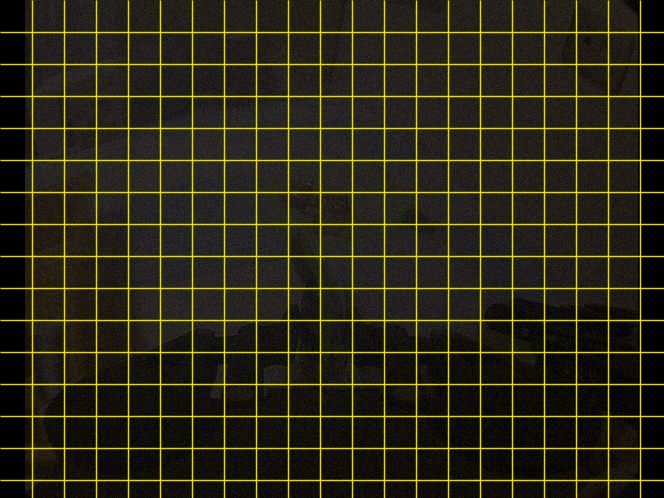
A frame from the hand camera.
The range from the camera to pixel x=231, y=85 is 44.7 cm.
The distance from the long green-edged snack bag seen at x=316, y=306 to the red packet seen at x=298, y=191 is 19.6 cm.
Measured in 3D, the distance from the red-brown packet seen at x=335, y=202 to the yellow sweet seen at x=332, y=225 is 2.9 cm.
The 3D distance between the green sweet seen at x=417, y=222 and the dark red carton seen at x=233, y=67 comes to 40.9 cm.
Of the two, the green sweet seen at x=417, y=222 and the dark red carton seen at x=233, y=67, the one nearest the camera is the green sweet.
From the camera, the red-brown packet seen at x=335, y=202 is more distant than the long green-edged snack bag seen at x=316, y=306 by 17.1 cm.
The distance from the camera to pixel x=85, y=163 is 33.0 cm.
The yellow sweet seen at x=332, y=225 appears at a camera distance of 28.9 cm.
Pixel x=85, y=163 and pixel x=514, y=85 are 64.6 cm apart.
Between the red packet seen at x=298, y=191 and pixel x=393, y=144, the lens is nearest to the red packet seen at x=298, y=191.
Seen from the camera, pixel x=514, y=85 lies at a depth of 27.1 cm.
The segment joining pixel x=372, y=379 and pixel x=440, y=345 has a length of 12.1 cm.
